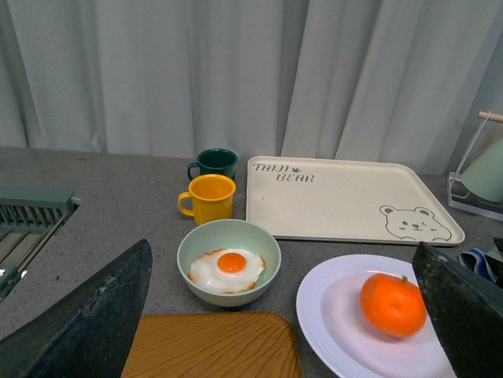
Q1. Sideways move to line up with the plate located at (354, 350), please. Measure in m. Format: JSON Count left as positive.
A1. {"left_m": -0.109}

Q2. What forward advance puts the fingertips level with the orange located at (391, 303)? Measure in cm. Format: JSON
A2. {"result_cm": 16.3}

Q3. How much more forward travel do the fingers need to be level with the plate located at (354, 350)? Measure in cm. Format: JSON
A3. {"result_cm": 14.3}

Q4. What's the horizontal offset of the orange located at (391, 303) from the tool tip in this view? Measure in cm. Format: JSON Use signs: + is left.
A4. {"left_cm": -14.8}

